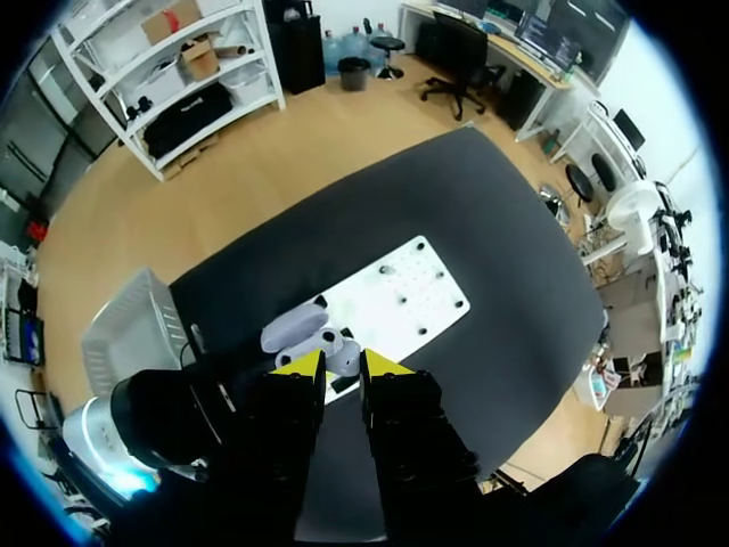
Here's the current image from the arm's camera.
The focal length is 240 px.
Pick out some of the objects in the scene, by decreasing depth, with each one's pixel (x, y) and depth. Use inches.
- black trash can: [353, 71]; 57.7 in
- white metal shelf: [237, 112]; 55.3 in
- white plastic basket: [247, 84]; 49.2 in
- black bag: [190, 114]; 48.5 in
- white pegboard: [400, 302]; 15.0 in
- grey plastic part: [292, 328]; 5.7 in

